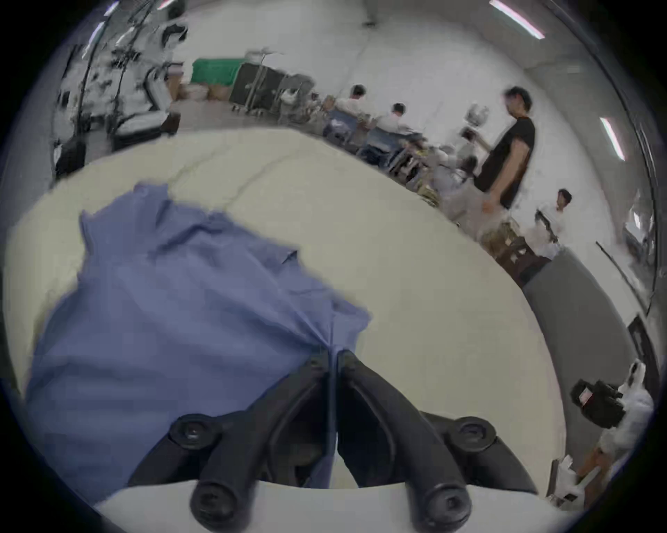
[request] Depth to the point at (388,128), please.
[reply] Looks like 228.3 centimeters.
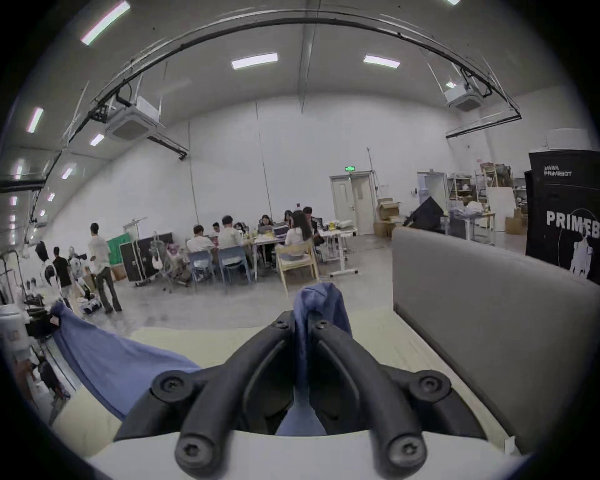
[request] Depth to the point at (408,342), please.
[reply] Looks like 67.3 centimeters.
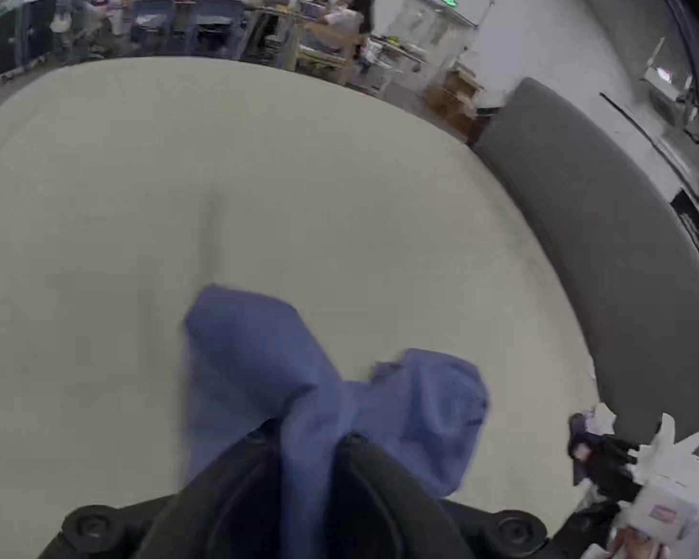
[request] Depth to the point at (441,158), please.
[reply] Looks like 83.6 centimeters.
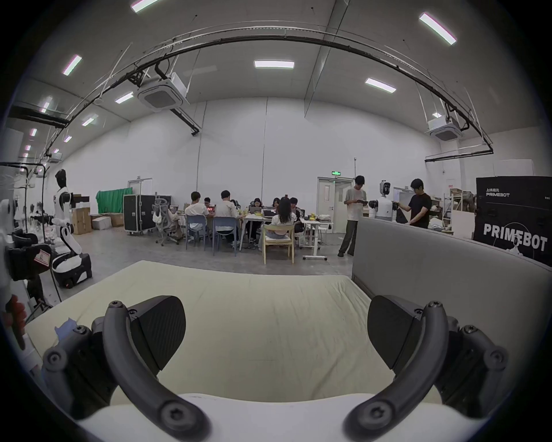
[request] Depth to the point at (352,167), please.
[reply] Looks like 597.6 centimeters.
